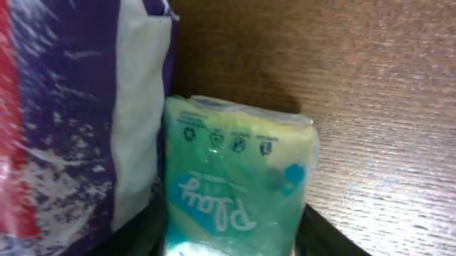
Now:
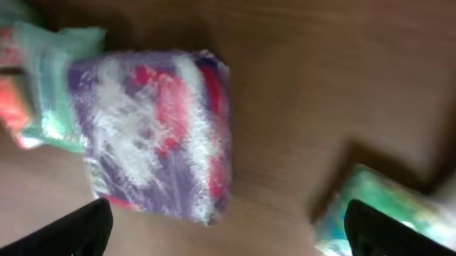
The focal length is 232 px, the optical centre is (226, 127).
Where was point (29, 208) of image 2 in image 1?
out of view
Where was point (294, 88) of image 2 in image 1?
[260, 22]
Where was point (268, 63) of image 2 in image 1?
out of view
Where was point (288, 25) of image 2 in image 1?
out of view
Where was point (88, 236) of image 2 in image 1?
on the gripper
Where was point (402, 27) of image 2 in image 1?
out of view
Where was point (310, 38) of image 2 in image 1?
out of view
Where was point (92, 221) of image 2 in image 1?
on the gripper
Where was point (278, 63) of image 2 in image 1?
out of view
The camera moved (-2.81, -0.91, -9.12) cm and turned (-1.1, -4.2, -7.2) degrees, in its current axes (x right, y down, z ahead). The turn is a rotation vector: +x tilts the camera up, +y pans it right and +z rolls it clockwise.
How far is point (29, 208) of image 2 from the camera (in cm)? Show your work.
Match in image 1: out of view, so can't triangulate
Depth by eye: about 34.5 cm
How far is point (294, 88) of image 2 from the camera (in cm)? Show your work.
Match in image 1: (260, 22)
Lens distortion: small
Without the rotation = (260, 22) rotated by (1.1, 4.2, 7.2) degrees = (292, 21)
Disparity in y = 21 - 88 = -67 px
Pixels from centre = 21 - 127 = -106 px
Depth = (focal length * move down - pixels from centre * move ahead) / disparity = (232 * (-0.91) - (-106) * (-9.12)) / (-67) = (-211.12 - 966.72) / (-67) = -1177.84 / (-67) = 17.6 cm
